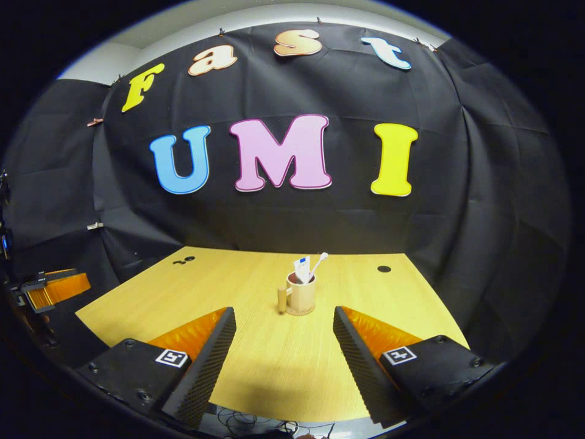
camera-to-point column 166, row 166 distance (centimetres) ... 71
point column 254, row 154 distance from viewpoint (centimetres) ... 67
farther one between point column 306, row 188 and point column 373, row 306 ... point column 306, row 188
point column 164, row 179 depth (from camera) (centimetres) ... 73
